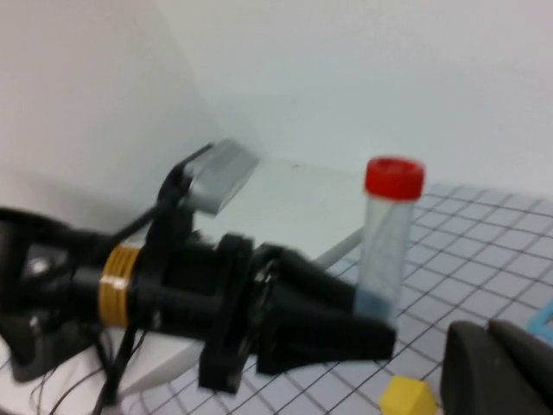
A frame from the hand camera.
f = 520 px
**Question:** Does the yellow cube near (407, 395) lie beyond 76 cm of the camera? Answer in JSON.
**Answer:** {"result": false}

**Question:** How far is pixel (429, 21) from me, looking through this camera in centimeters? Answer in JSON.
**Answer:** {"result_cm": 68.9}

**Question:** Pixel (20, 163) to the yellow cube near (407, 395), how far in centimeters? Answer in JSON.
**Answer:** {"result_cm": 114.1}

**Question:** How far back from the lens is pixel (120, 211) in centimeters? Answer in JSON.
**Answer:** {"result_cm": 143.3}

**Question:** What depth would a depth sensor at the camera report for pixel (474, 125) in centimeters? Answer in JSON.
**Answer:** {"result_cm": 72.7}

**Question:** Say the depth of pixel (20, 163). Answer in centimeters. Answer in JSON.
**Answer:** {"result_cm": 129.8}

